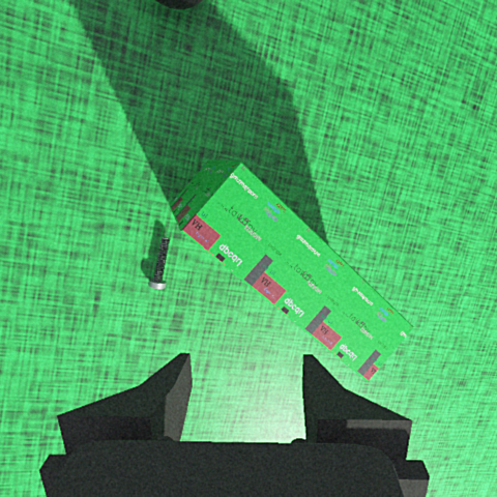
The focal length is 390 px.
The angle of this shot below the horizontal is 71°.
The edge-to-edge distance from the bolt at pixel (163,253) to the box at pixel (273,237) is 21 mm.
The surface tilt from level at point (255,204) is 0°.
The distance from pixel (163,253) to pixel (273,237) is 135 mm.
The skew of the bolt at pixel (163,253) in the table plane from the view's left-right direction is 77°.
